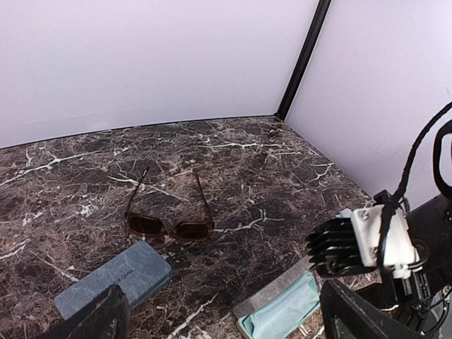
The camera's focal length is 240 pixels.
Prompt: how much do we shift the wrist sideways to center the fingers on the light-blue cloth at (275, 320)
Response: right by 7.7 cm

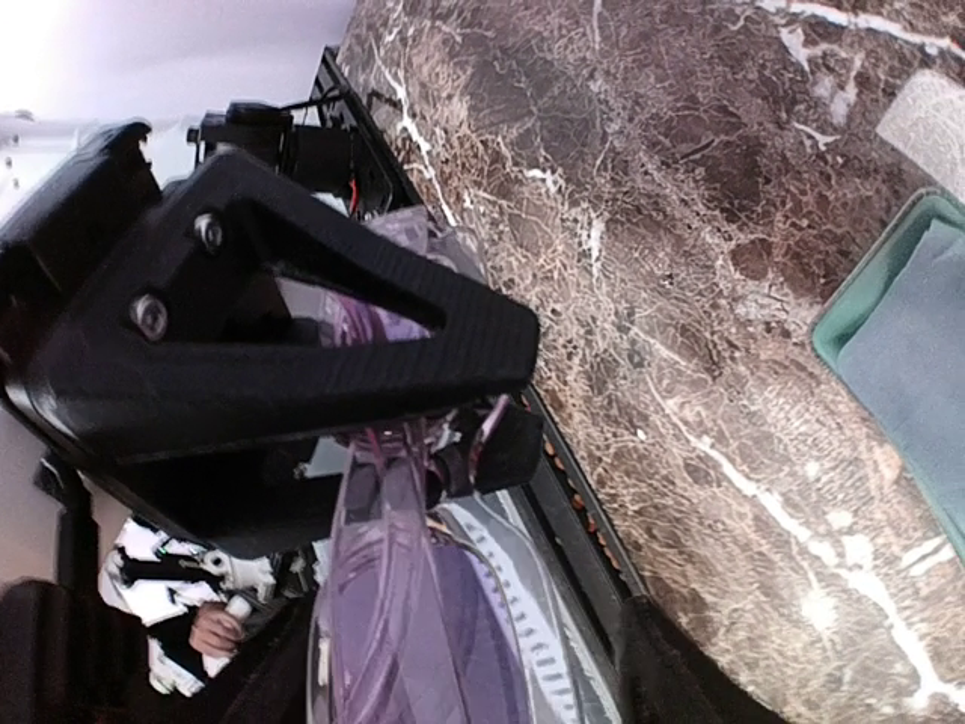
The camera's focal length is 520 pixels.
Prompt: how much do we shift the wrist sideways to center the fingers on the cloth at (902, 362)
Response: right by 12.7 cm

